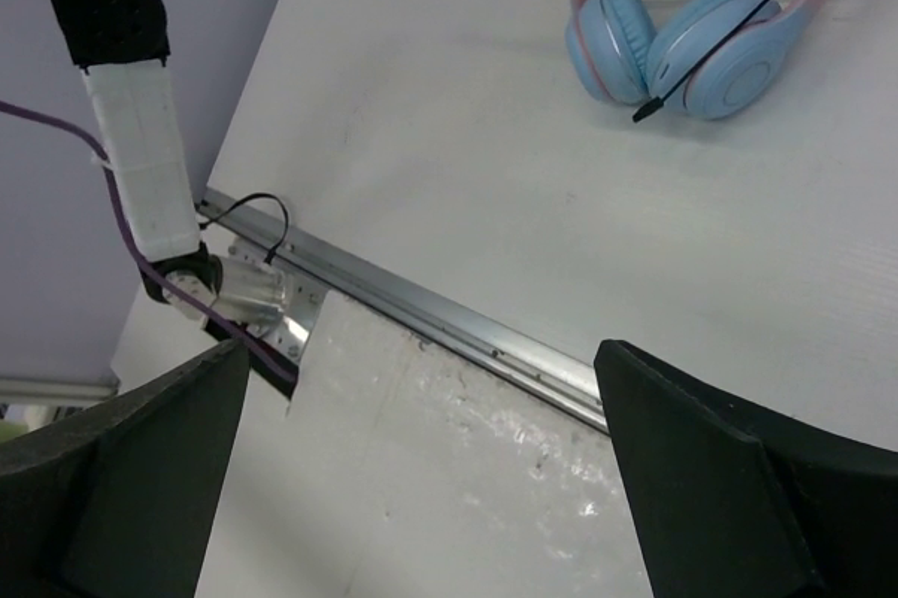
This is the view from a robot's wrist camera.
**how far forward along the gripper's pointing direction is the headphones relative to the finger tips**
about 24.4 centimetres

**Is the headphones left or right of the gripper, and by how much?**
17.8 centimetres right

